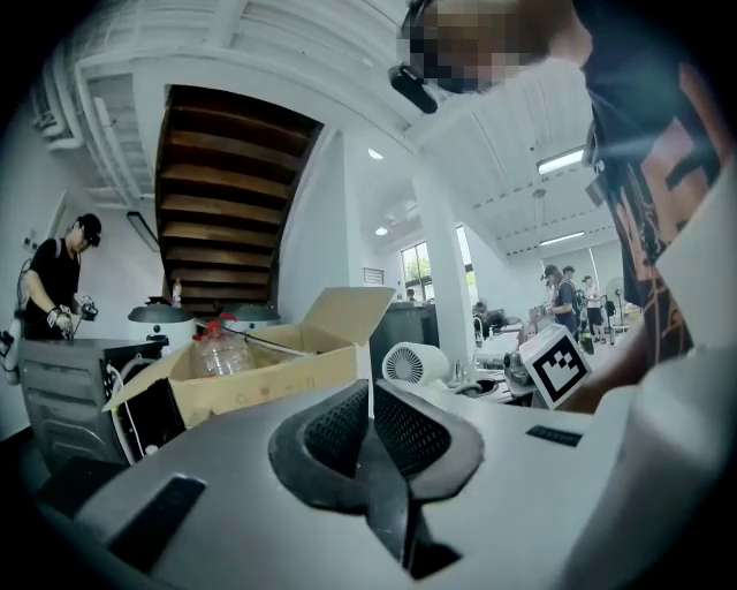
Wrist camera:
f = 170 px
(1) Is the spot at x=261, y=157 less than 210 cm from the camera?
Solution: Yep
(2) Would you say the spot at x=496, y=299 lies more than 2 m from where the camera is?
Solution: Yep
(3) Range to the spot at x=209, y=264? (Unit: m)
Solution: The depth is 1.54 m.
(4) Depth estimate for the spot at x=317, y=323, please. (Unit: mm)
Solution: About 838 mm.
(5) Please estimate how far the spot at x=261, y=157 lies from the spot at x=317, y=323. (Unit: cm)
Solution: Best guess: 143 cm.
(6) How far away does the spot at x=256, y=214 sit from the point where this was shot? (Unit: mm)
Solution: 1418 mm or so.
